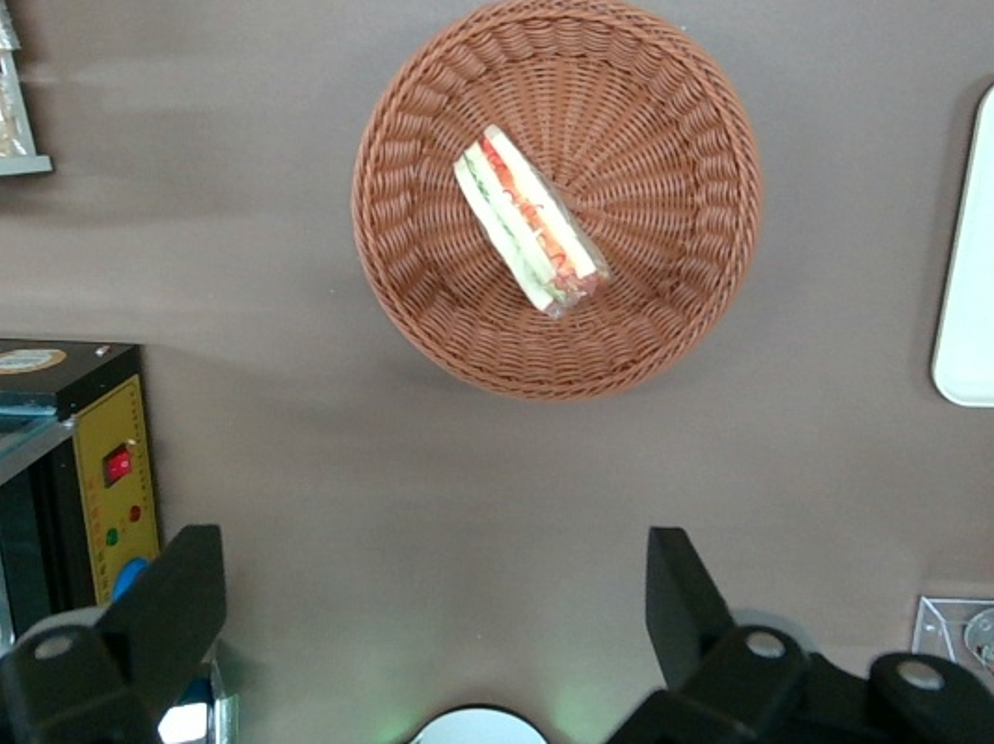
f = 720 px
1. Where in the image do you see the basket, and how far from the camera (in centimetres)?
<676, 131>, 54 centimeters
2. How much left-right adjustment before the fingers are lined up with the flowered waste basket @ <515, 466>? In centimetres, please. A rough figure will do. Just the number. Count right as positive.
Flowered waste basket not visible.
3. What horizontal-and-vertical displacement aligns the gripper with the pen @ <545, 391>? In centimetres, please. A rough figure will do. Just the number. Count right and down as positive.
Not found.
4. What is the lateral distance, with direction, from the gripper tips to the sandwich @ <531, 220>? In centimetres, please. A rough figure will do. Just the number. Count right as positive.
+4
